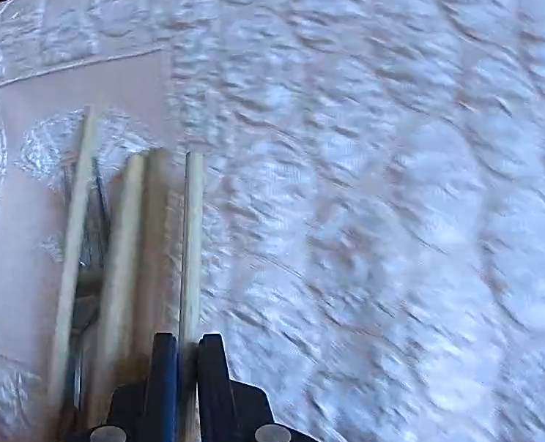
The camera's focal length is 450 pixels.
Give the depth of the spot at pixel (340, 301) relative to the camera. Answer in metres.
0.133 m.
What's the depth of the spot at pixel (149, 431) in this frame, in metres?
0.078 m.
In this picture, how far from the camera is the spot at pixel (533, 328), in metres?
0.114 m.
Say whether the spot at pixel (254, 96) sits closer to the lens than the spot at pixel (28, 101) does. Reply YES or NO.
YES.
